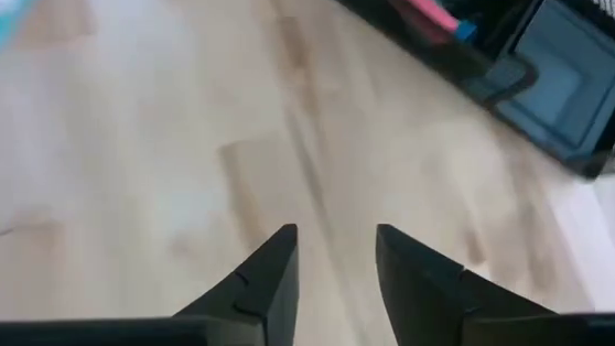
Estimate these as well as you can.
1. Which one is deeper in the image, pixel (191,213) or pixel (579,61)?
pixel (579,61)
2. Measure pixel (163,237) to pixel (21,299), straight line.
7.5 centimetres
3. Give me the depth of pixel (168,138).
19.7 centimetres
